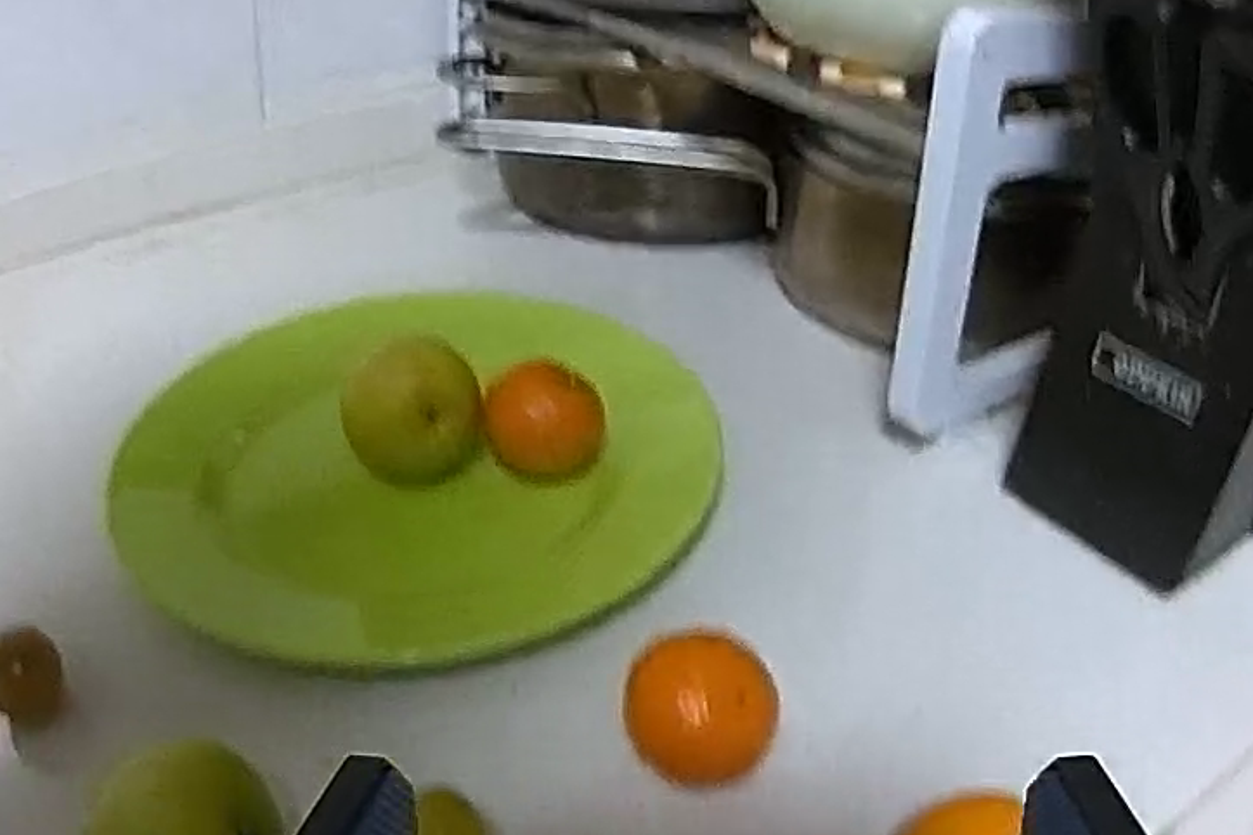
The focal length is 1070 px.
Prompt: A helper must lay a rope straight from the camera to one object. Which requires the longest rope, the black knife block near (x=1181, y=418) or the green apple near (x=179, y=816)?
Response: The black knife block.

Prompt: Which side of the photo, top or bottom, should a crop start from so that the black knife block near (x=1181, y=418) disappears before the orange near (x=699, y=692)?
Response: Top.

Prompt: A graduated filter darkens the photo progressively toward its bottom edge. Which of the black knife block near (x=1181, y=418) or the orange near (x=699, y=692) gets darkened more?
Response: The orange.

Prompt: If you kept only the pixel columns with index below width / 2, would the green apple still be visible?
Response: Yes.

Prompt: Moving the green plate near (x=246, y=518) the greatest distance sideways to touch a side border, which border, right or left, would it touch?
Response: Right.

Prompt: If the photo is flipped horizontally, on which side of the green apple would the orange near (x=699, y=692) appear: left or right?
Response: Left.

